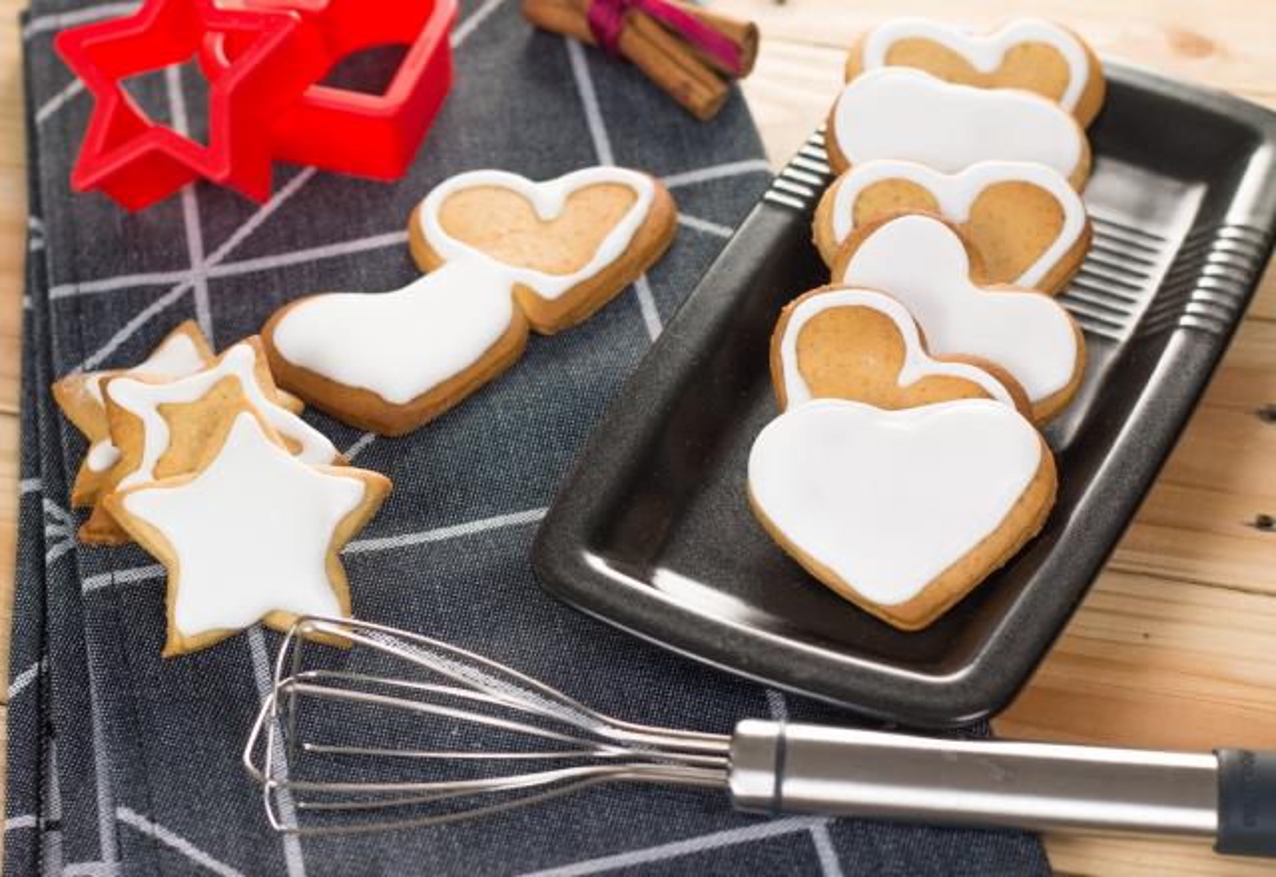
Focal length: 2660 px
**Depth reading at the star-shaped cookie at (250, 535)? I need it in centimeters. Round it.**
I'd estimate 59 cm.

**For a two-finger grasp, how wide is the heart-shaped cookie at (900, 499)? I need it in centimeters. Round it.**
Maybe 6 cm.

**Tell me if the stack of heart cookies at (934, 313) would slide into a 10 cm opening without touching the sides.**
Yes.

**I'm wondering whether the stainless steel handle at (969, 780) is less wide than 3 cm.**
Yes.

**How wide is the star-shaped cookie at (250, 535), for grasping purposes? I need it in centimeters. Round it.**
I'd estimate 5 cm.

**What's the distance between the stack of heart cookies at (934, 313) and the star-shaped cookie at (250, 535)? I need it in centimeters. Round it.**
approx 16 cm

